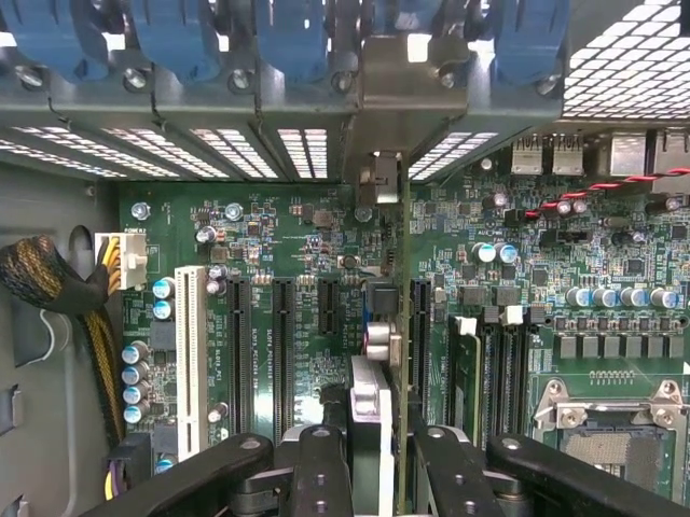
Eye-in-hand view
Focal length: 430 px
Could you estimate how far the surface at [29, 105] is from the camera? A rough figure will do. about 8 centimeters
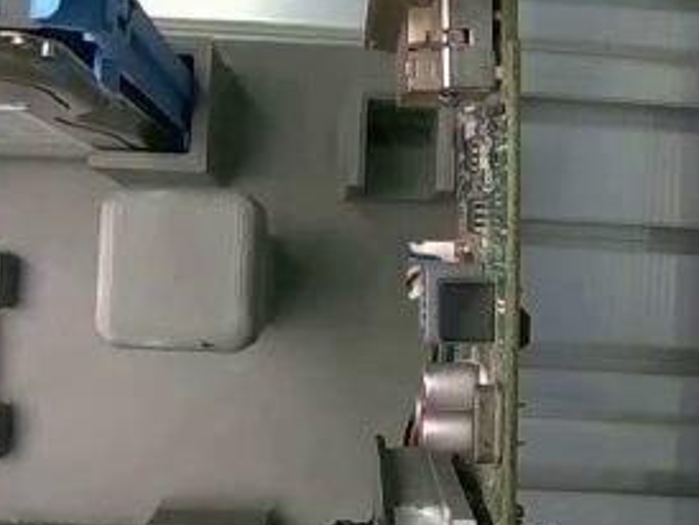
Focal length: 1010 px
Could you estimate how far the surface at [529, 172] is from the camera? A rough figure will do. about 33 centimeters
